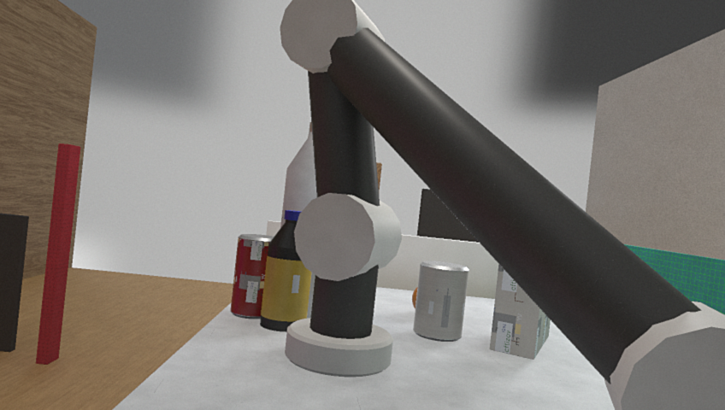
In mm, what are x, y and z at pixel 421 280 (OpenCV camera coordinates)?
(89, 114, 743)

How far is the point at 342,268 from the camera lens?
541 millimetres

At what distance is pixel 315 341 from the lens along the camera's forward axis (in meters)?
0.541

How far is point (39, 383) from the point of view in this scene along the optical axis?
228.1 centimetres

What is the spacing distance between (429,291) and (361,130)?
284 millimetres

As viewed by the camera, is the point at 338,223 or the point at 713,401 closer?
the point at 713,401

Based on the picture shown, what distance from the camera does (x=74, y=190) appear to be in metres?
2.578

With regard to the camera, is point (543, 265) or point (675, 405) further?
point (543, 265)

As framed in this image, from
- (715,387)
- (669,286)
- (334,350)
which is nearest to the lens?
(715,387)

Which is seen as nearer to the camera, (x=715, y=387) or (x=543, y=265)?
(x=715, y=387)

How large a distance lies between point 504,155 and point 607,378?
18.0 centimetres

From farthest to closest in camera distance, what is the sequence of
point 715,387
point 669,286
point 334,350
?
point 334,350 > point 669,286 > point 715,387

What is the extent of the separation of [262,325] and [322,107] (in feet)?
1.065

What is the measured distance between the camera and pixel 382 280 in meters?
1.228

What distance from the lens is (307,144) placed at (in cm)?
78.8

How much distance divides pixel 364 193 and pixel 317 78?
14.6cm

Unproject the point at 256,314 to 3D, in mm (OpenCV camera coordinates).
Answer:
(-158, 163, 735)

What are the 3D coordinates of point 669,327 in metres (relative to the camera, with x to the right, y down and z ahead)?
(0.174, 0.070, 0.280)

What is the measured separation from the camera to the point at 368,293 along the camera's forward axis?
570mm

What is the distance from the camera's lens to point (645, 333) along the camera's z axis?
11.58 inches

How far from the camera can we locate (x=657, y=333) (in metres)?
0.279

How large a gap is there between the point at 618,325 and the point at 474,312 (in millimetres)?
681

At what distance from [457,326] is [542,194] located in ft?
1.332
